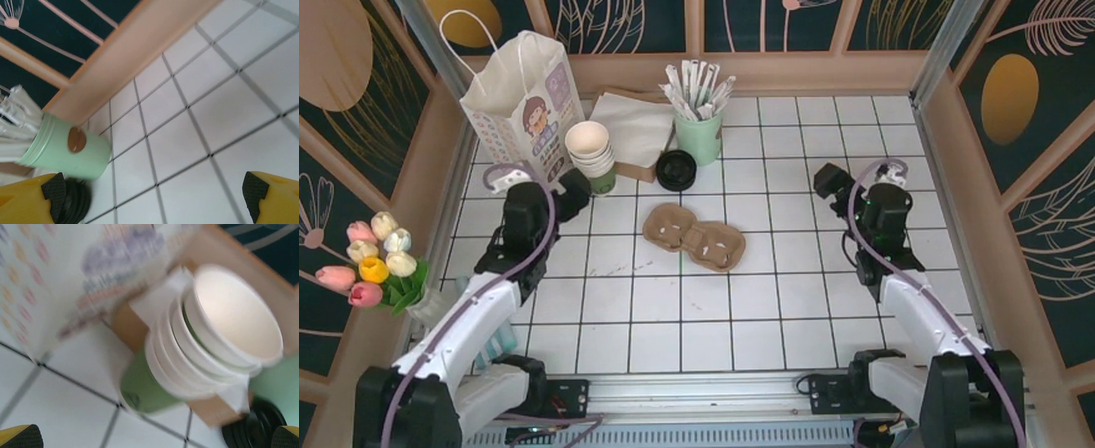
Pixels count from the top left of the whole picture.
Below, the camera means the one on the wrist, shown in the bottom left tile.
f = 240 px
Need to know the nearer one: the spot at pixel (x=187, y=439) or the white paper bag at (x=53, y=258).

white paper bag at (x=53, y=258)

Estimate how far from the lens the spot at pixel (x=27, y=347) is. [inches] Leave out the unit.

9.9

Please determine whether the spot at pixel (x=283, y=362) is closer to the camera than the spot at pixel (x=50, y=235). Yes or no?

no

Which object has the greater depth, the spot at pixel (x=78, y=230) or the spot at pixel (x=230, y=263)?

spot at pixel (x=230, y=263)

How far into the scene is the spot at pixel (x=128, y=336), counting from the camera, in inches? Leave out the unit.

12.7

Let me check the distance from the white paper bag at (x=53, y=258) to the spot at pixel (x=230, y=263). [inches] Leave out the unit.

15.5

